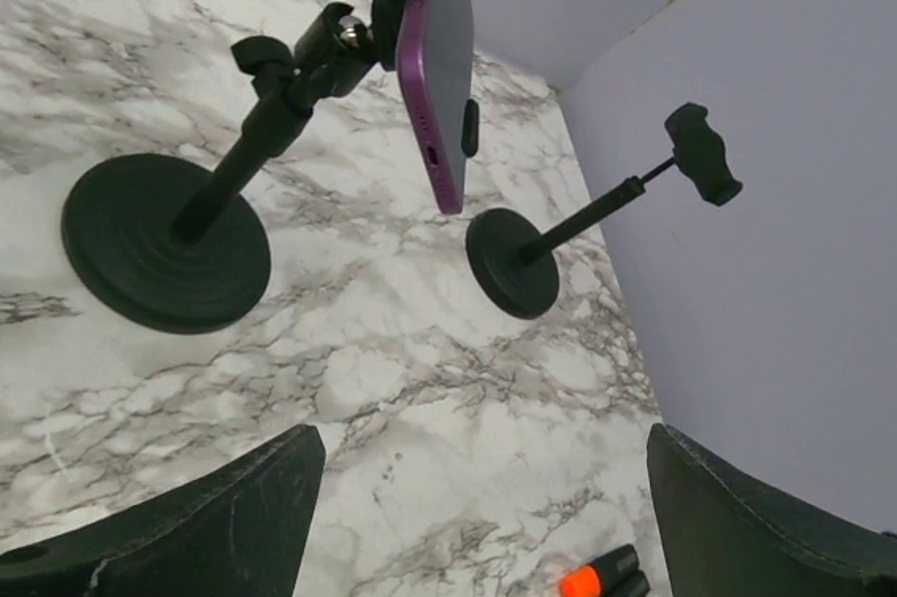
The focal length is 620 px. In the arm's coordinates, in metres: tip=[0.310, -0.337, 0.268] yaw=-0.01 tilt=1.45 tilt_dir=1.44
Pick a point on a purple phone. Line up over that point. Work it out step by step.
Purple phone: at (441, 84)
Spot straight below the gripper: (135, 581)
Offset right in the image ~ -0.010 m (measured in the arm's xy plane; from this camera angle, the point appears right of the landing spot)
Offset up in the image ~ 0.137 m
Image right, in the arm's axes = (cos(yaw), sin(yaw)) = (cos(-0.01), sin(-0.01)) = (1.000, -0.010)
Image up, in the arm's axes = (-sin(yaw), cos(yaw)) = (0.010, 1.000)
Move = offset right * image right + offset up * image up = -0.010 * (1.000, -0.010) + 0.137 * (0.010, 1.000) = (-0.009, 0.137) m
New position = tip + move = (0.310, -0.337) + (-0.009, 0.137) = (0.301, -0.200) m
Distance to move = sqrt((-0.009)**2 + 0.137**2) = 0.137 m
Lined up before the move (within 0.02 m)? 0.137 >= 0.02, so no
